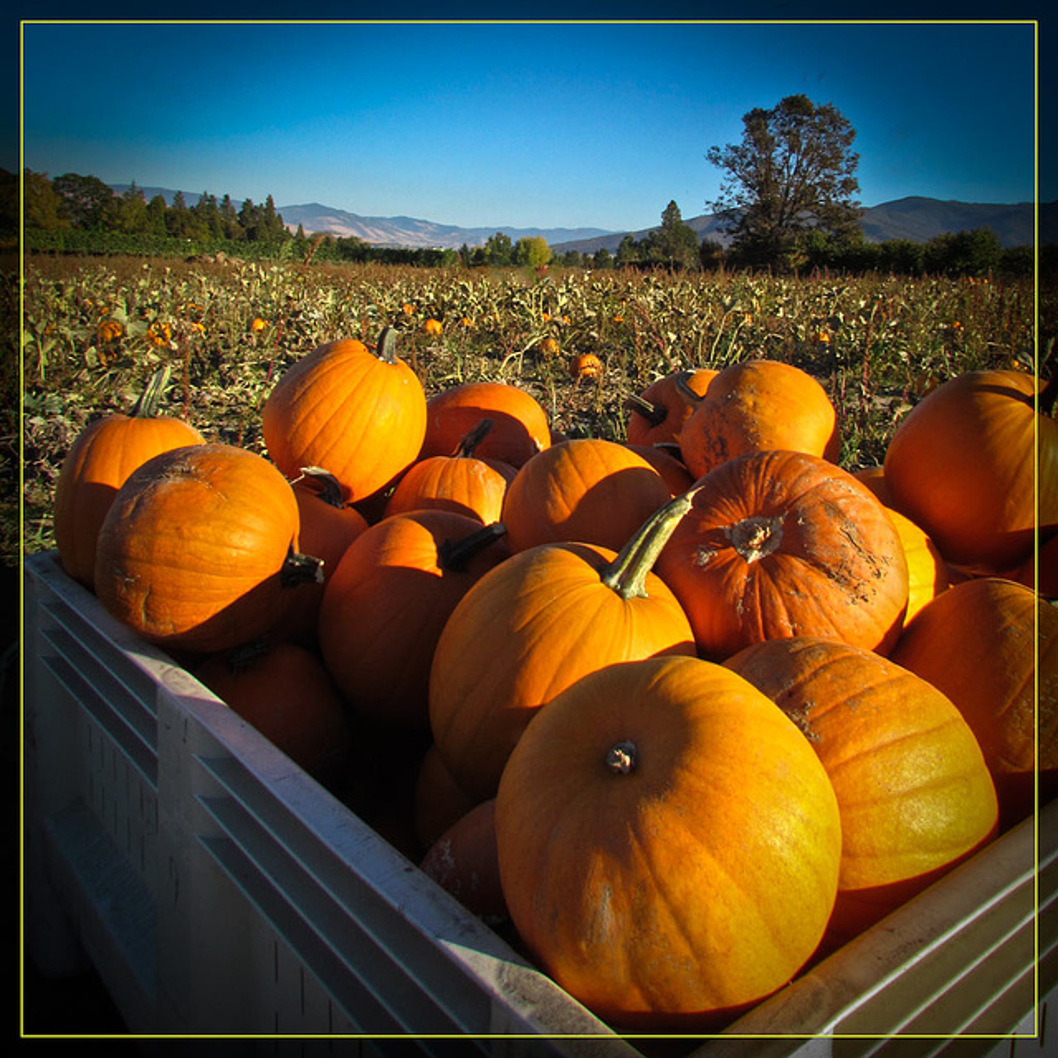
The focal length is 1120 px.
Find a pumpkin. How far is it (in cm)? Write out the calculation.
Pixel: (668, 842)
Endpoints: (629, 663), (705, 1027)
Size in pixels = √((705 − 629)² + (1027 − 663)²) = 372 px
Physical size ≈ 29.6 cm
Depth = focal length × physical size / size in pixels = 1120 × 29.6 / 372 = 89.1 cm
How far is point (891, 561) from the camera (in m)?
1.28
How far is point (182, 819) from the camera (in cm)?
110.5
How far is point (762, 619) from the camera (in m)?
1.26
